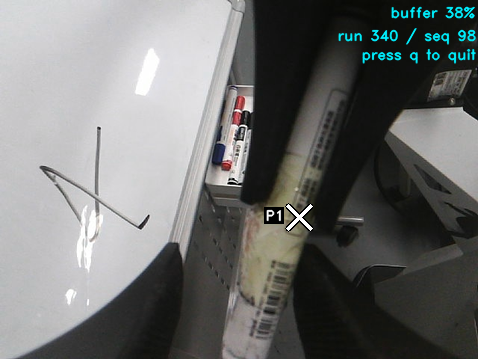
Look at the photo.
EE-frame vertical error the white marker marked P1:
Up: 2.3 cm.
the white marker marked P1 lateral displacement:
Right: 1.7 cm.
